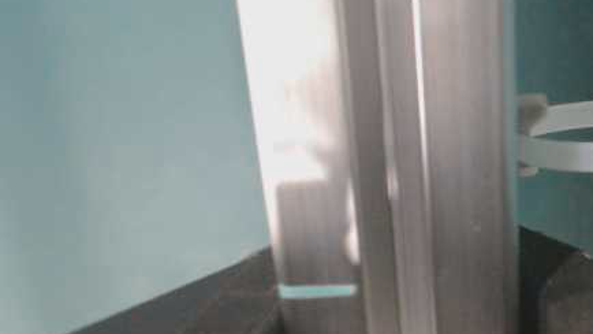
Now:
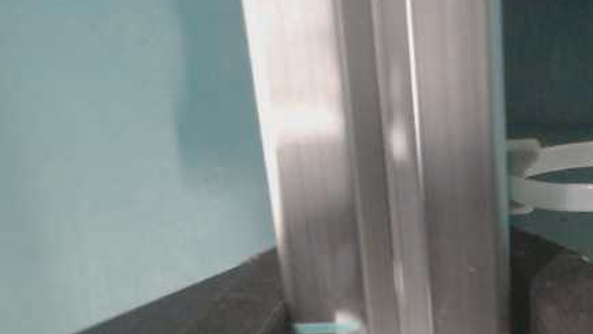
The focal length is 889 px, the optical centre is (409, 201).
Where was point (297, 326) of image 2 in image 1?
moved
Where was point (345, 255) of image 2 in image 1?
moved
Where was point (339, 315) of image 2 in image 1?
moved
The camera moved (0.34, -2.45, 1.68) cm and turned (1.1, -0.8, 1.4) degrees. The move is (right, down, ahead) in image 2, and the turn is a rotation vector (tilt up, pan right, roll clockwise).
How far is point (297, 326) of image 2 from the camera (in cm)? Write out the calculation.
In image 1: it moved, so can't triangulate
Estimated depth ≈ 11.9 cm
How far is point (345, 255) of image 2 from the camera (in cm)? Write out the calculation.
In image 1: it moved, so can't triangulate
Estimated depth ≈ 11.5 cm
